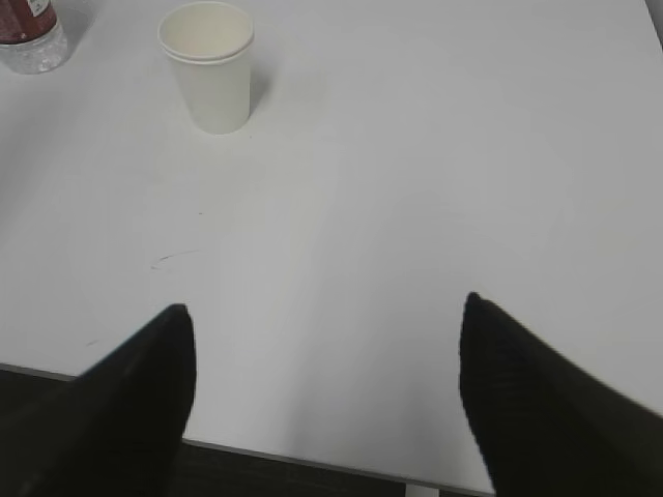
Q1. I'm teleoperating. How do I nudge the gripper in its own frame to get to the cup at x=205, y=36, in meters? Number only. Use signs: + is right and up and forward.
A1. [-0.095, 0.043, 0.354]

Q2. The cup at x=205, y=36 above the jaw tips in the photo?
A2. yes

